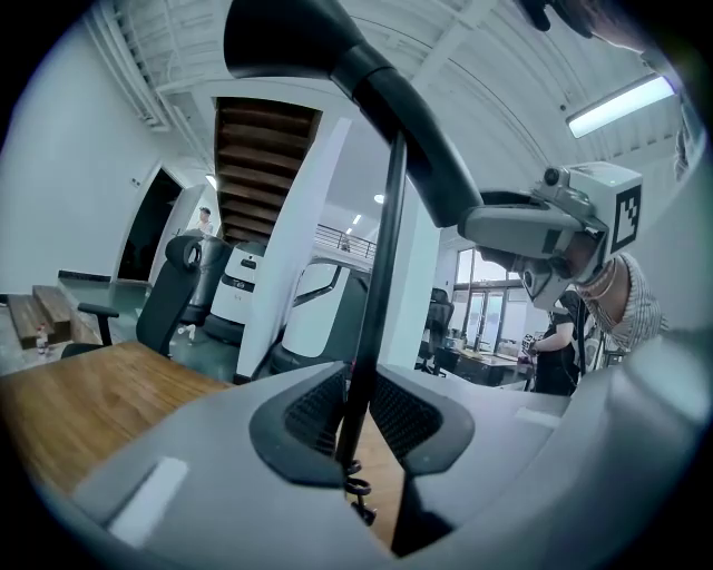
Compare the depth of the spot at x=240, y=304 and the spot at x=226, y=251; which is closer to the camera? Answer in a sentence. Answer: Of the spot at x=240, y=304 and the spot at x=226, y=251, the camera is closer to the spot at x=240, y=304.
How far is the spot at x=420, y=246 from the spot at x=240, y=304? Answer in a sentence. Answer: The distance of the spot at x=420, y=246 from the spot at x=240, y=304 is about 1.74 m.
I need to know which is nearer the camera, the spot at x=420, y=246 or the spot at x=287, y=177. Answer in a sentence. Answer: Comparing how far the spot at x=420, y=246 and the spot at x=287, y=177 are from the camera, the nearer is the spot at x=420, y=246.
Is the spot at x=236, y=204 nearer to the camera than the spot at x=319, y=328, or the other way round? Answer in a sentence. Answer: Out of the spot at x=319, y=328 and the spot at x=236, y=204, closest to the camera is the spot at x=319, y=328.
